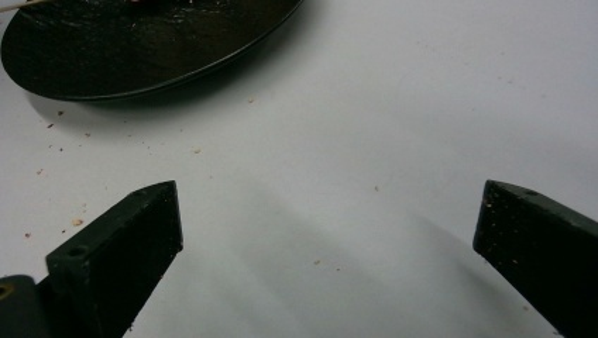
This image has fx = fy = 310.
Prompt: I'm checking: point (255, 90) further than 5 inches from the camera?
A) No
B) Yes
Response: B

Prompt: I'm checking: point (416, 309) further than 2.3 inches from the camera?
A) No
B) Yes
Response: B

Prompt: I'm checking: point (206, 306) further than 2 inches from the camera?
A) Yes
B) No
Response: A

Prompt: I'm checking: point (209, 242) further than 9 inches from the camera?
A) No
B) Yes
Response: A

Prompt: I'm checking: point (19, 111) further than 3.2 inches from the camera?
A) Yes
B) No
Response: A

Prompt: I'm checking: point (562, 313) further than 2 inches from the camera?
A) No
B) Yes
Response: B

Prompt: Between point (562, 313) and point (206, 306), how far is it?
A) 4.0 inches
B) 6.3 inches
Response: A

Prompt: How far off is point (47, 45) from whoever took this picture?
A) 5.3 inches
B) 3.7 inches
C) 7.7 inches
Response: C

